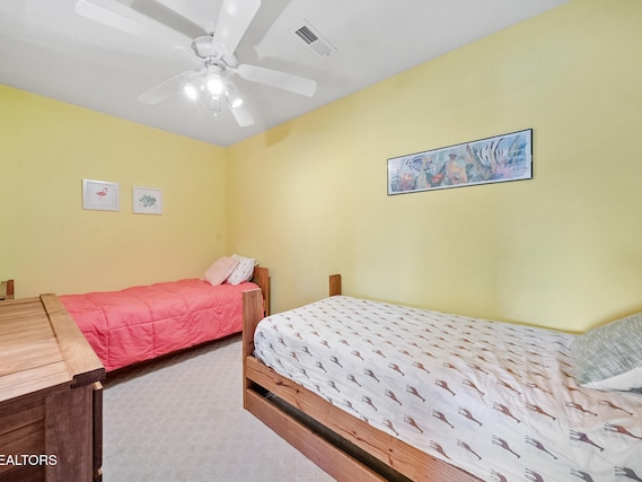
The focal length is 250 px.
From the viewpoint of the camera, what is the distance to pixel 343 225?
241 centimetres

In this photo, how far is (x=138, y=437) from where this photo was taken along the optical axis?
1454 mm

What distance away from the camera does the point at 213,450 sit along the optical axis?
1.38 m

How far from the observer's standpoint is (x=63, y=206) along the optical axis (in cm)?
243

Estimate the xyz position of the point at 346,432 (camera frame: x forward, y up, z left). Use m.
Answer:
(1.20, -0.91, -0.12)

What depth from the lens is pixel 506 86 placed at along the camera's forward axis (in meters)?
1.63

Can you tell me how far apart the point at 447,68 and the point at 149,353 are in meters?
3.19

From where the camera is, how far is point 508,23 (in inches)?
62.2

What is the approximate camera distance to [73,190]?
8.14 feet

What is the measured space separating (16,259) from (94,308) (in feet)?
3.19

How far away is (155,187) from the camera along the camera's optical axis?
303cm

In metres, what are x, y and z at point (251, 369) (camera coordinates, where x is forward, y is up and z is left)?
(1.65, -0.84, 0.46)

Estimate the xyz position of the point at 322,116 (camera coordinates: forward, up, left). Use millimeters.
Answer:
(2536, 1243, -7)

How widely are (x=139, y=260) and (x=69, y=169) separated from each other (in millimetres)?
1100

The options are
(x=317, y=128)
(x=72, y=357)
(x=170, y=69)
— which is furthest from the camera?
(x=317, y=128)

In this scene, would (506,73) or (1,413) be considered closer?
(1,413)

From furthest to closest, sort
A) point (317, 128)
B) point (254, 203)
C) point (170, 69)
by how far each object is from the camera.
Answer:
point (254, 203)
point (317, 128)
point (170, 69)

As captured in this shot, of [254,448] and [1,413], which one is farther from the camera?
[254,448]

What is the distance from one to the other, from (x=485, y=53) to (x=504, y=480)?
88.0 inches

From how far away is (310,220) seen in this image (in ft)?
8.73

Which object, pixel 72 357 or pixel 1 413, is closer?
pixel 1 413

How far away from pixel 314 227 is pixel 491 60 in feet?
6.04

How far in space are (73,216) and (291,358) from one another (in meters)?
2.70
